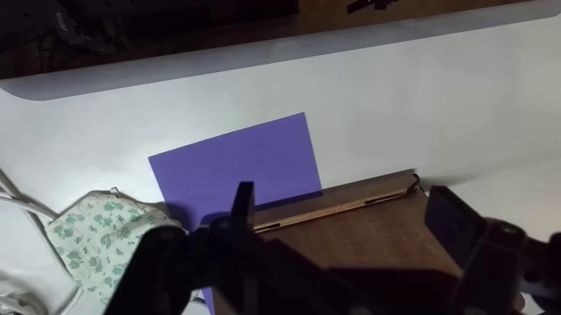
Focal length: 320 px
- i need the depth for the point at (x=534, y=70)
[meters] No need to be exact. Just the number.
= 0.63
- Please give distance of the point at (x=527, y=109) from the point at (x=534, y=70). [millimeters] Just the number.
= 76
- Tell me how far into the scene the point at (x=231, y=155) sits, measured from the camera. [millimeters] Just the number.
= 523
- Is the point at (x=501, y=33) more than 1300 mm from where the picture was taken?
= No
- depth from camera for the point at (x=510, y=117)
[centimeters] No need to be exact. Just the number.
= 64
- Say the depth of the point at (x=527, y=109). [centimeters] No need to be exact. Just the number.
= 65
